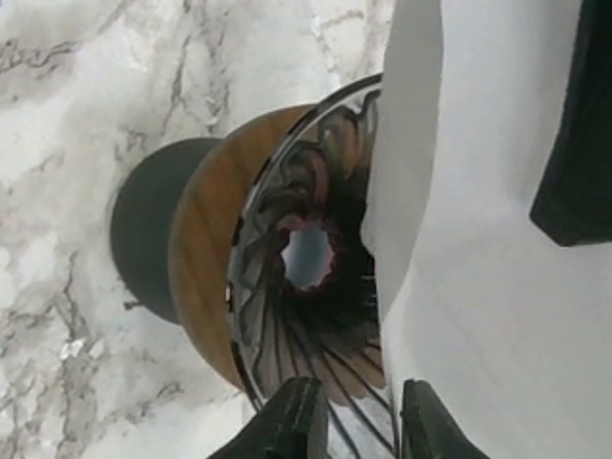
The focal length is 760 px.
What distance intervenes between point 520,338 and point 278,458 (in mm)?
83

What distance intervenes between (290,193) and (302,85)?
20.1cm

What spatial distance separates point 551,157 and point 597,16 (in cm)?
3.7

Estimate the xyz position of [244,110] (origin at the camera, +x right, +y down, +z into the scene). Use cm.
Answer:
(-2.9, -5.7, 38.1)

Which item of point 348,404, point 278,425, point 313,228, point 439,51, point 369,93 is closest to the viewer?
point 278,425

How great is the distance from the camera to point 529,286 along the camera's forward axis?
17.0 centimetres

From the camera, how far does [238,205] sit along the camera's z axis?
216mm

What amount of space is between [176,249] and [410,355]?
9.1 centimetres

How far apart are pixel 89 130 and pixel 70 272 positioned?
0.211 feet

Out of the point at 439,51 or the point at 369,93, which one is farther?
the point at 369,93

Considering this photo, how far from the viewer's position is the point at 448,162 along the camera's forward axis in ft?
0.532

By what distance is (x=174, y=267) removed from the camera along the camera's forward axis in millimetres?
230

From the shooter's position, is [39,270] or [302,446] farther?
[39,270]

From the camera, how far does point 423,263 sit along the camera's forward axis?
16.5cm

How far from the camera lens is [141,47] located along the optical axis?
359 millimetres

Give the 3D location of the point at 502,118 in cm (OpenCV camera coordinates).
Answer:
(4.3, -2.4, 16.4)

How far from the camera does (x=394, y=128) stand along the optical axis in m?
0.173

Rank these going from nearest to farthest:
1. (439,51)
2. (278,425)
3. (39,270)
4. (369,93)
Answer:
(278,425), (439,51), (369,93), (39,270)

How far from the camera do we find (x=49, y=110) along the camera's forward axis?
13.57 inches

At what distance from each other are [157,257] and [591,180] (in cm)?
21.7

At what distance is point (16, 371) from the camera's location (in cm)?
34.6

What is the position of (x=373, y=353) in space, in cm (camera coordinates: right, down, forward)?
(2.2, 4.1, 24.5)

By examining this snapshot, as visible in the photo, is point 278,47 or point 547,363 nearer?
point 547,363
